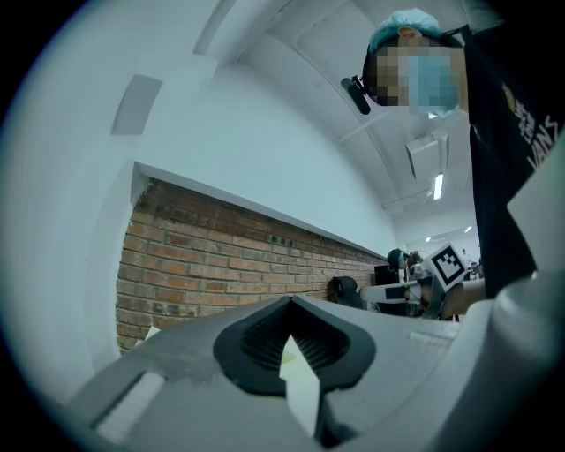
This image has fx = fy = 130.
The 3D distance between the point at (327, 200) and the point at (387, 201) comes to 3.0 m.
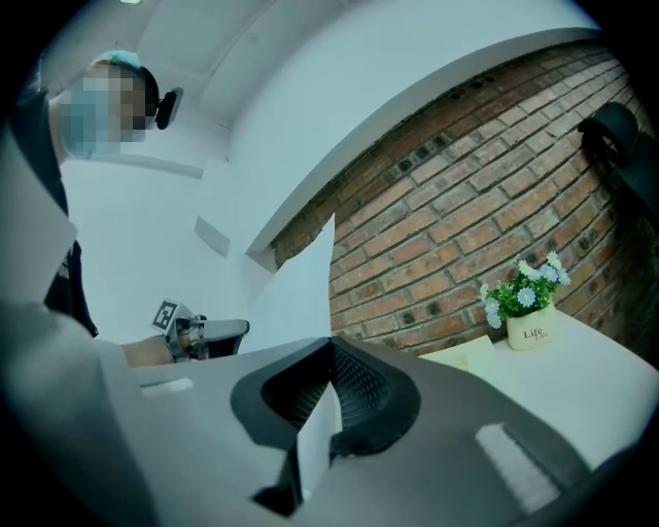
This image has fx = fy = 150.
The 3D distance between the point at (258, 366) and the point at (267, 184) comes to 0.7 m.
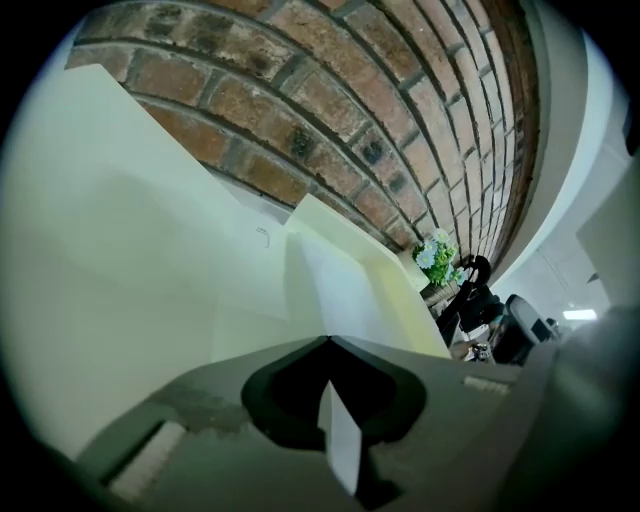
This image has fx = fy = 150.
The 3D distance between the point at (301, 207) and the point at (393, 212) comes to 0.2 m.
